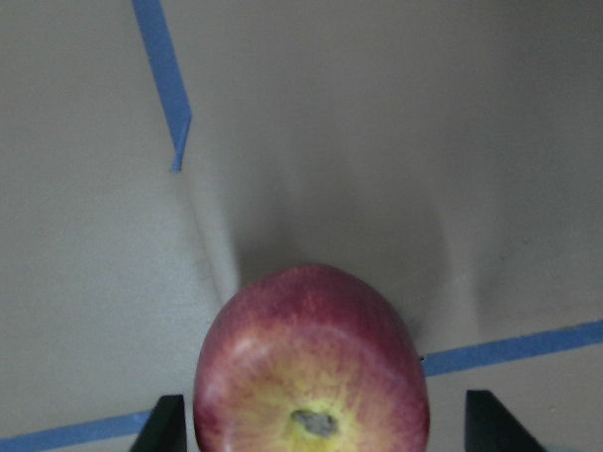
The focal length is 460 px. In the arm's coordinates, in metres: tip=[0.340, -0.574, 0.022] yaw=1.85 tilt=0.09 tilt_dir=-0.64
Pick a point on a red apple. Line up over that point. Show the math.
Red apple: pixel (311, 380)
Going straight down, the gripper lands at: (322, 404)
Error right in the image ≈ -0.003 m
Error up in the image ≈ 0.026 m
Image right, in the arm's axes = (cos(yaw), sin(yaw)) = (cos(1.85), sin(1.85)) = (-0.276, 0.961)
Image up, in the arm's axes = (-sin(yaw), cos(yaw)) = (-0.961, -0.276)
Move = error right × image right + error up × image up = -0.003 × (-0.276, 0.961) + 0.026 × (-0.961, -0.276) = (-0.024, -0.010) m
New position = tip + move = (0.340, -0.574) + (-0.024, -0.010) = (0.316, -0.584) m
Length of the move = √((-0.024)² + (-0.010)²) = 0.026 m
Already lined up (within 0.02 m)? 0.026 ≥ 0.02, so no
